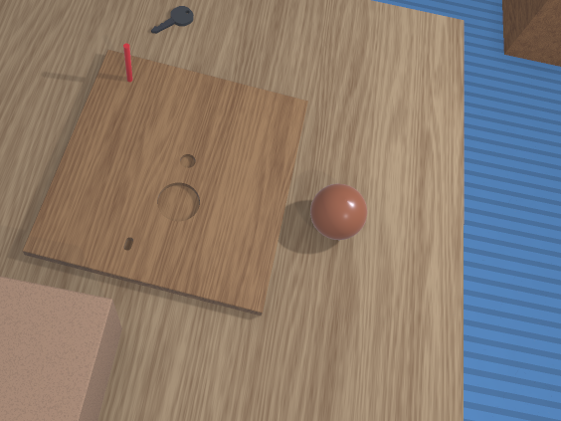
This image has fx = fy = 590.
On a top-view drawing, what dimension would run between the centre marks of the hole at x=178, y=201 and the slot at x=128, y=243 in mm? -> 50 mm
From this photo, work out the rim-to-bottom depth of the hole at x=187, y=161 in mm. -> 4 mm
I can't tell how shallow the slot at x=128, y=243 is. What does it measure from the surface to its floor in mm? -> 6 mm
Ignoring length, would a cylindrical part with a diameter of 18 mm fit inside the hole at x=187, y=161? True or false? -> false
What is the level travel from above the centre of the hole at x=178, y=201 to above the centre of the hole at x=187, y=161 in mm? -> 36 mm
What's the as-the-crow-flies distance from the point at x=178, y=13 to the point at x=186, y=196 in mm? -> 184 mm
